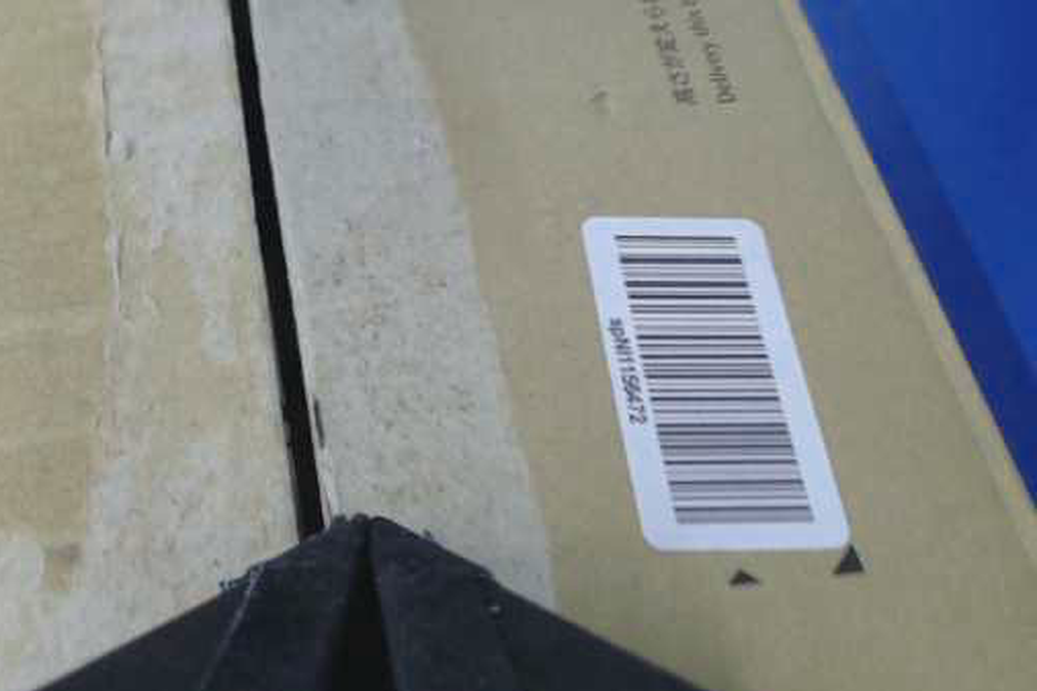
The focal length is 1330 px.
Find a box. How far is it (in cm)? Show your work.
Pixel: (451, 138)
Edges: (327, 494), (977, 395)
Apparent size = √((977 - 327)² + (494 - 395)²) = 657 px
Physical size ≈ 8.5 cm
Distance from the camera = focal length × physical size / apparent size = 1330 × 8.5 / 657 = 17.2 cm
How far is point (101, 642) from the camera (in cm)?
15.0
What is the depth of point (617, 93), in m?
0.195
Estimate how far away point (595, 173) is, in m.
0.187
